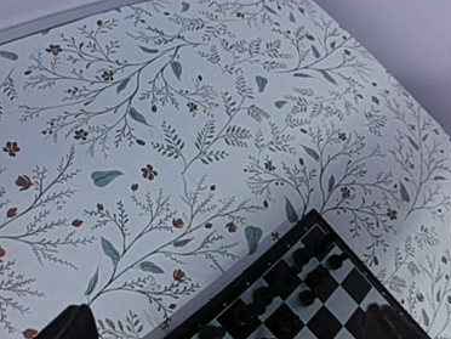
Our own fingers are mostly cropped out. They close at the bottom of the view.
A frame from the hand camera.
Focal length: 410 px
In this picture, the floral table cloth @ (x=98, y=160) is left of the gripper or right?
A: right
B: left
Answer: B
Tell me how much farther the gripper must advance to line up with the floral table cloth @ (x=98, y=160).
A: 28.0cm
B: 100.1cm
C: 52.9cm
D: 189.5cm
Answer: A
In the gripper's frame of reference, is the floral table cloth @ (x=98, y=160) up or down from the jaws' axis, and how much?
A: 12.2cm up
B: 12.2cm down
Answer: B
